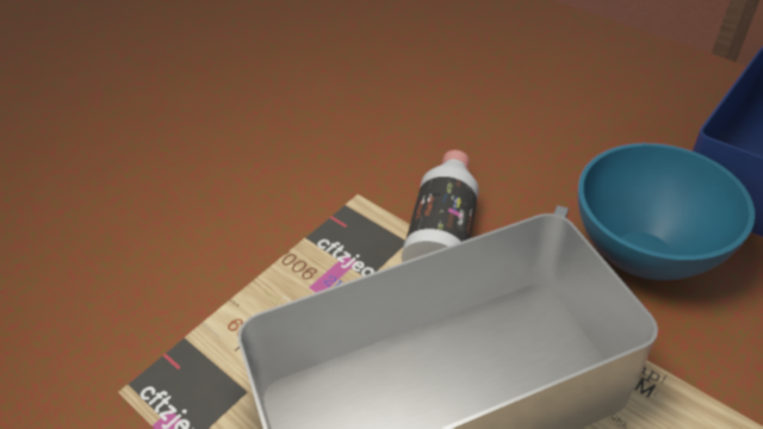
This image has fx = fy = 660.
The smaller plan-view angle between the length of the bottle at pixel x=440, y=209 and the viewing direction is 16 deg.
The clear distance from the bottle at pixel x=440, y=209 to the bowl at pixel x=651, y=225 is 104 mm.
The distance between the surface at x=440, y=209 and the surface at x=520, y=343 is 150 mm.
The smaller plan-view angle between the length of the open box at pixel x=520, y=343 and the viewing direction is 71 deg.
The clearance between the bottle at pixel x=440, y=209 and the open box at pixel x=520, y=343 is 24 mm.
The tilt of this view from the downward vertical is 44 deg.
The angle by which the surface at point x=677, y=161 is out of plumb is 10 deg.
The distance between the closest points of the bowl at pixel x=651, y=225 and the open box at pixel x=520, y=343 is 32 mm.
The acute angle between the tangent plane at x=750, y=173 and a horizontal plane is 90 deg.
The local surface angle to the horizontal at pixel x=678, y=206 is 53 deg.
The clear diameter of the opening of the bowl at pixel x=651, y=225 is 148 mm.
